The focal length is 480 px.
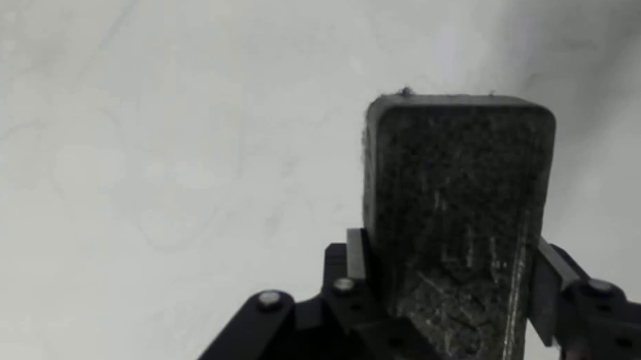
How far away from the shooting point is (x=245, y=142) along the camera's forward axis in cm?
35.3

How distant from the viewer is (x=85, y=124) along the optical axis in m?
0.387

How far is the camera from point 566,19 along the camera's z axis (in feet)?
1.049

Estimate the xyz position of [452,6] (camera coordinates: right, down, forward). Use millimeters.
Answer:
(95, -124, 341)

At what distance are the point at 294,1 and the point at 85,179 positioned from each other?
8.27 inches

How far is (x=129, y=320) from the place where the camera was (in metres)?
0.339

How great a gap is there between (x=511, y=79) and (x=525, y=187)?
20.5cm

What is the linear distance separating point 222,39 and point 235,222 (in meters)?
0.145

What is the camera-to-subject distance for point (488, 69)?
0.324m

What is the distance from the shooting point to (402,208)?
139 mm

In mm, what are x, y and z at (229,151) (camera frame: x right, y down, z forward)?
(-66, -20, 354)

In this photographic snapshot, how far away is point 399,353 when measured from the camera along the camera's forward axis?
9.0 centimetres

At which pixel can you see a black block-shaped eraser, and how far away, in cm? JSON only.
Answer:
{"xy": [457, 178], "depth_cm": 13.7}

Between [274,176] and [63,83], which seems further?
[63,83]

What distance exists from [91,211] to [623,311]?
0.354 m

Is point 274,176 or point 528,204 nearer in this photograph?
point 528,204

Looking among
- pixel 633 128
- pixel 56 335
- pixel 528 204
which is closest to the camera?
pixel 528 204

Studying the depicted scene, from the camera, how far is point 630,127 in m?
0.293
